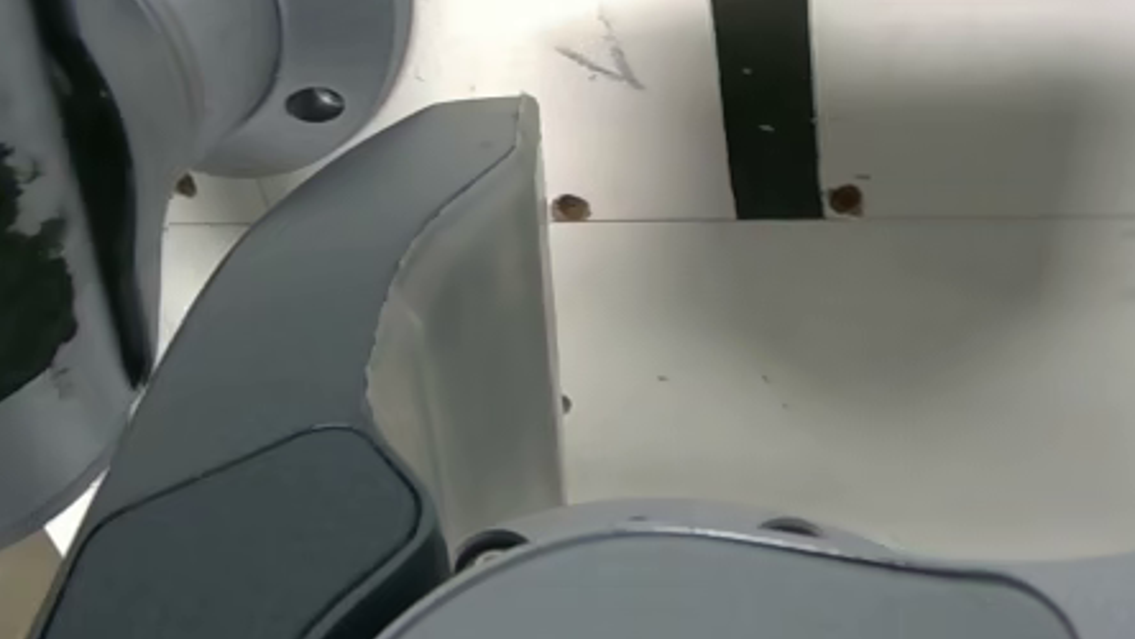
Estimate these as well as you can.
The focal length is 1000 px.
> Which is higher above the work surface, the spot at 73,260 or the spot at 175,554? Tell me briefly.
The one that's higher is the spot at 175,554.
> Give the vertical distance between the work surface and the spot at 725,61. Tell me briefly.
The spot at 725,61 is 0.0 inches above the work surface.
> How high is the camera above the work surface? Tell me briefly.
The camera is 7.8 inches above the work surface.
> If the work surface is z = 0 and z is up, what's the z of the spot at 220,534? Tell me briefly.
The spot at 220,534 is 6.4 inches above the work surface.
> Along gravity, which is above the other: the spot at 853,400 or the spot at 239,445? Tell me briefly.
Of the spot at 853,400 and the spot at 239,445, the spot at 239,445 is higher.
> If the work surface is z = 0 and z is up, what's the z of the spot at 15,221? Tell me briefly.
Measured up from the work surface, the spot at 15,221 is at 4.1 inches.
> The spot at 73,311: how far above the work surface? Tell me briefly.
Measured up from the work surface, the spot at 73,311 is at 4.0 inches.
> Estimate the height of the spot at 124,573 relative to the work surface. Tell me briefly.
Measured up from the work surface, the spot at 124,573 is at 6.5 inches.
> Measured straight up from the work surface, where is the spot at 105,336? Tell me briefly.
The spot at 105,336 is 3.8 inches above the work surface.
